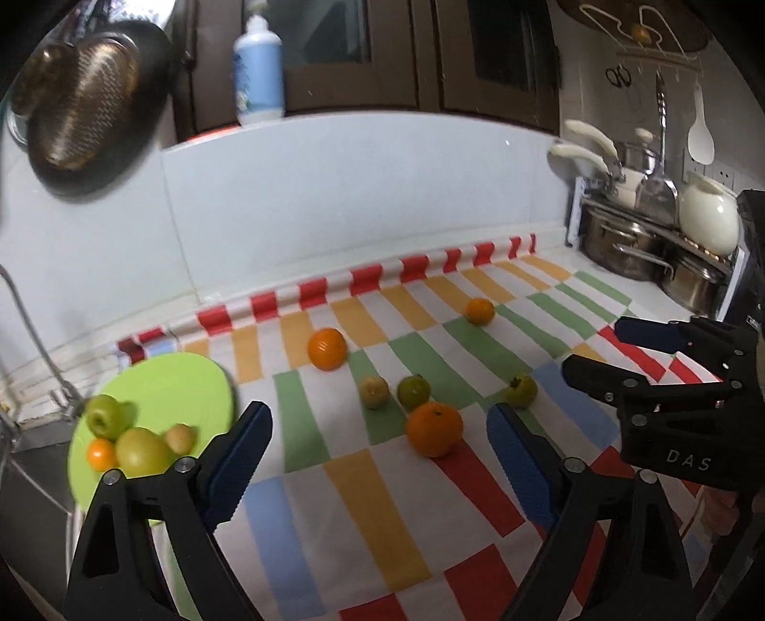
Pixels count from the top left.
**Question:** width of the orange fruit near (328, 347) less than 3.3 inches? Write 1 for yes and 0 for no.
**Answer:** 1

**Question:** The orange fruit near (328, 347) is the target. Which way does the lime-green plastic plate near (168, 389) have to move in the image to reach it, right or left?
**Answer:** right

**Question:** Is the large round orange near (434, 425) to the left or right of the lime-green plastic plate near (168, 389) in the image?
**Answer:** right

